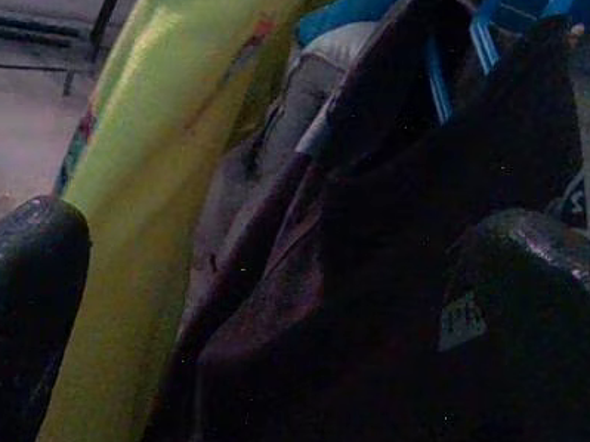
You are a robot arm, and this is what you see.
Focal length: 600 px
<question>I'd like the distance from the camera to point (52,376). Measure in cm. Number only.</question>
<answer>8.5</answer>
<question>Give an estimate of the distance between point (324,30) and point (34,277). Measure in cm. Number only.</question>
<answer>78.9</answer>
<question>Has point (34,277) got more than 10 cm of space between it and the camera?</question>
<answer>no</answer>
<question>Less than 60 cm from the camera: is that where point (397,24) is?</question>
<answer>yes</answer>
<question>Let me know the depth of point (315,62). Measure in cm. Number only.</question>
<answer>77.8</answer>
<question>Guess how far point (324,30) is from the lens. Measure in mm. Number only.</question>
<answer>813</answer>
